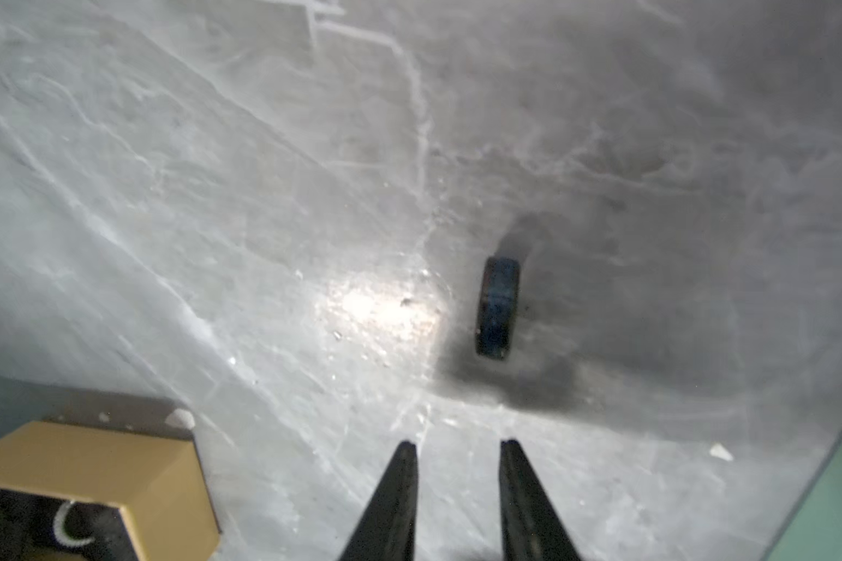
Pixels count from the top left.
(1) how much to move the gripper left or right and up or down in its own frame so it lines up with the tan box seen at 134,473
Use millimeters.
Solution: 106 mm left, 29 mm down.
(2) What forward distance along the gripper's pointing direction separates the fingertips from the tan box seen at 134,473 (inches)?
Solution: 0.6 in.
